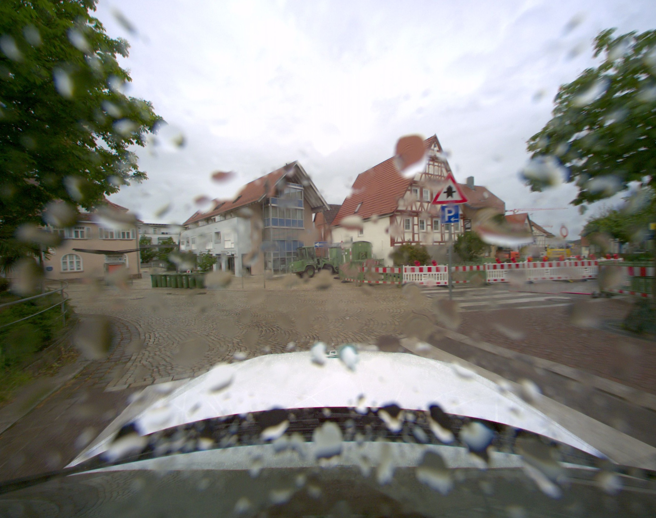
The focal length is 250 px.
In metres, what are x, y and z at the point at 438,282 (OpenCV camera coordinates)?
(5.19, 1.21, 11.96)

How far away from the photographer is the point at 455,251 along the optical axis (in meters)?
22.5

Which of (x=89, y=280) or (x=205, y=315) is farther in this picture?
(x=89, y=280)

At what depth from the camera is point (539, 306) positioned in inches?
265

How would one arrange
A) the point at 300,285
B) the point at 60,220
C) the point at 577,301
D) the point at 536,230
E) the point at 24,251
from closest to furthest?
1. the point at 24,251
2. the point at 577,301
3. the point at 60,220
4. the point at 300,285
5. the point at 536,230

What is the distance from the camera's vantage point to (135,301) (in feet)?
39.9

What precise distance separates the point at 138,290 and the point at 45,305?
16066mm

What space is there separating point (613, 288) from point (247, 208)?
1272 inches

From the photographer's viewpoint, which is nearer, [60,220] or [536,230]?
[60,220]

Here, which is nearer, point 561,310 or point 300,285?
point 561,310

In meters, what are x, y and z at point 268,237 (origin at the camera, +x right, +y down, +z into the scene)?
(-8.20, -2.49, 31.25)

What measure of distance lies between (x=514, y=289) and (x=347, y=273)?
8183 mm

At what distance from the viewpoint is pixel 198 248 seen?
137ft

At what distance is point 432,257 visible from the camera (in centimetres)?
2270

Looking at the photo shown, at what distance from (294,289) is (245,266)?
2665cm

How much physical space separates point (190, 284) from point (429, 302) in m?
15.3

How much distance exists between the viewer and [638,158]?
4.15 meters

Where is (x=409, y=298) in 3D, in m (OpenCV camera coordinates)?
(2.94, 1.53, 9.35)

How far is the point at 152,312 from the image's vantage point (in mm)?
8792

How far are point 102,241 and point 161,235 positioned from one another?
52.8 m

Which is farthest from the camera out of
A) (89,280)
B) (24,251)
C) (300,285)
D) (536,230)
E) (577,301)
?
(536,230)

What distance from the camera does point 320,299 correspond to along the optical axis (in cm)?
1004

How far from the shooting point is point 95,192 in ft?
20.5
